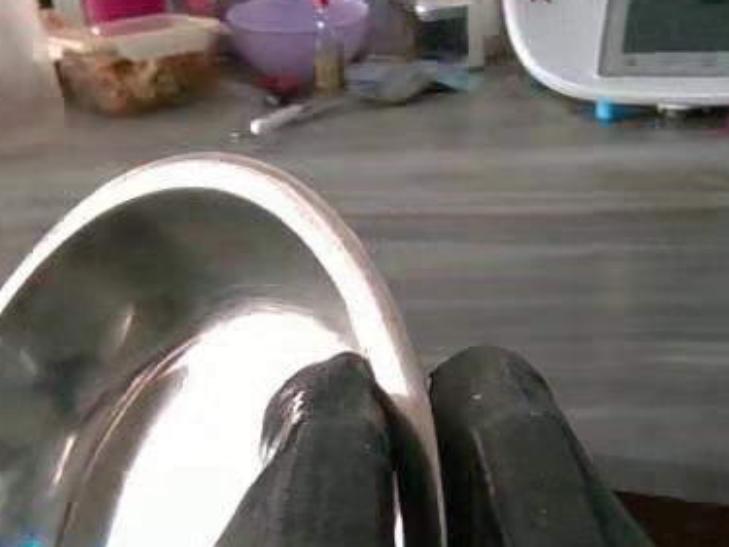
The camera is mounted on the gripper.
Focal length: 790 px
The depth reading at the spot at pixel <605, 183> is 47.0 cm.
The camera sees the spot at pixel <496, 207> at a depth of 44.6 cm.
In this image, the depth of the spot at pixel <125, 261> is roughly 15.8 cm.
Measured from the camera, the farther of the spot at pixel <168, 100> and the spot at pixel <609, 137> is the spot at pixel <168, 100>.
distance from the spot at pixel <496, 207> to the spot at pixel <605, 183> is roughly 7.3 cm
